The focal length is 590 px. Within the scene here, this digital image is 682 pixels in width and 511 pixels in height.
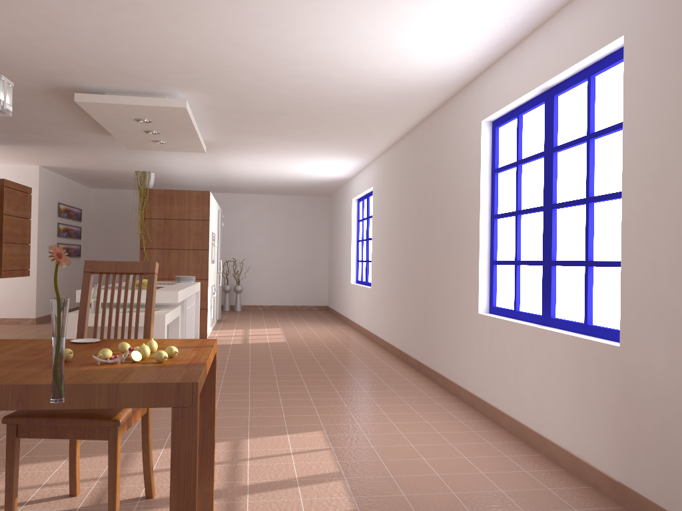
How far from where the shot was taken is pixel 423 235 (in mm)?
5811

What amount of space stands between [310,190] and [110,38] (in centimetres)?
814

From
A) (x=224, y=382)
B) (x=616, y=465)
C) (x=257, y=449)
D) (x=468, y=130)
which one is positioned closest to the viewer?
(x=616, y=465)

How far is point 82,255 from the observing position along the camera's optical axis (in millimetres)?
11783

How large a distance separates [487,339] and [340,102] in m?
2.46

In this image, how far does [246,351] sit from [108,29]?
412cm

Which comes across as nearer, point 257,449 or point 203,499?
point 203,499

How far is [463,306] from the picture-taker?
15.4ft

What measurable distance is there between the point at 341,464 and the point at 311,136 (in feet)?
14.4

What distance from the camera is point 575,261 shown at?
3248mm

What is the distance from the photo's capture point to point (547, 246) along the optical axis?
3547 millimetres

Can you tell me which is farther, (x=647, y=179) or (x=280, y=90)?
(x=280, y=90)

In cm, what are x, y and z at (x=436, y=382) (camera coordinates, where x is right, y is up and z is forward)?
(86, -114, 529)

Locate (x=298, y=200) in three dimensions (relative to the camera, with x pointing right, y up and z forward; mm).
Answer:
(-923, 1200, 12895)

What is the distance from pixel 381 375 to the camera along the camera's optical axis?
5.60 m

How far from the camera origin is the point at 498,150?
4.35 metres

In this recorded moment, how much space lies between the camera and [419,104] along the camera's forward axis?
528 cm

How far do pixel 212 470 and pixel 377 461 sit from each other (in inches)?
41.7

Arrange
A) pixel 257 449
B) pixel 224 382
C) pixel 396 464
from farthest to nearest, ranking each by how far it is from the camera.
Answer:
pixel 224 382 > pixel 257 449 > pixel 396 464

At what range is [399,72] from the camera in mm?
4420

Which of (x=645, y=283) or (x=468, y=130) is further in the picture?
(x=468, y=130)

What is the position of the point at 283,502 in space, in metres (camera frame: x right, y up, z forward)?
(-0.26, -1.10, 2.62)

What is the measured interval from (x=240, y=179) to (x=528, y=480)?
8426 mm
